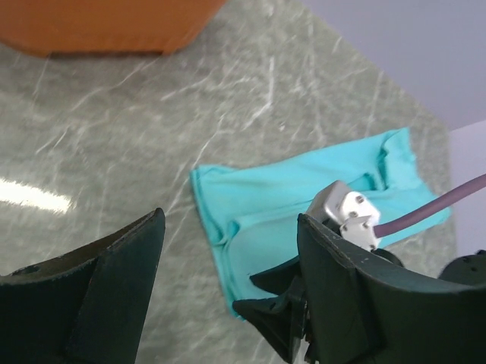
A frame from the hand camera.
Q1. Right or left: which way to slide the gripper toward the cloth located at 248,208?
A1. Right

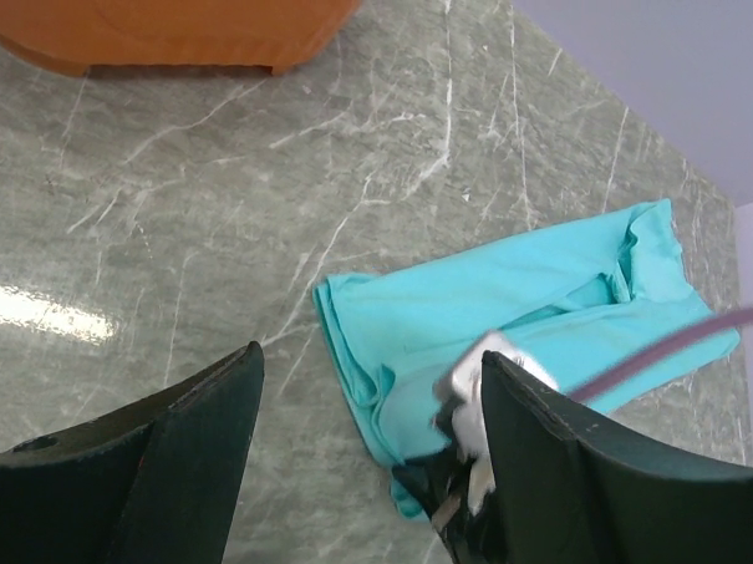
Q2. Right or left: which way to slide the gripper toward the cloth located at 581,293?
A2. Right

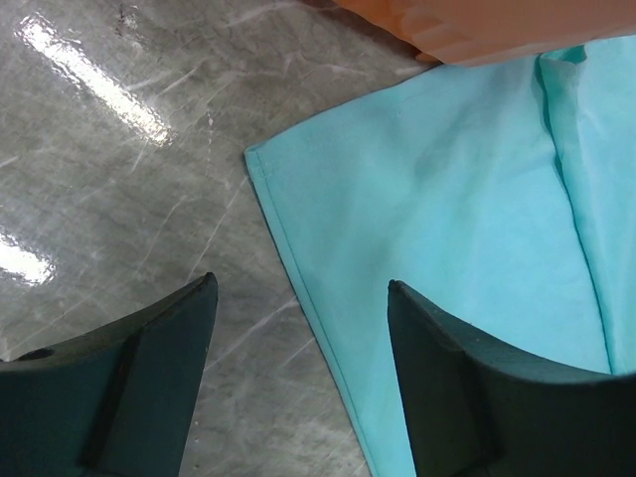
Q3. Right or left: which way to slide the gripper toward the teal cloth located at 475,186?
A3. Right

